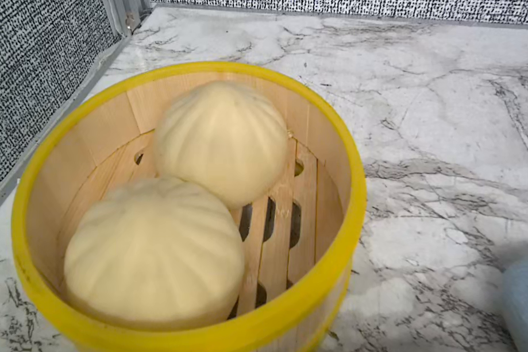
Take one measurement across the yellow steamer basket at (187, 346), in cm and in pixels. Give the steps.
True size ≈ 14.9 cm
Edge pixels: (76, 347), (325, 101)
Size in pixels = sqrt((325 - 76)^2 + (347 - 101)^2) = 350 px
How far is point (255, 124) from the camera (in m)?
0.19
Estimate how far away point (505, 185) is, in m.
0.23
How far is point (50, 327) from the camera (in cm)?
19.4
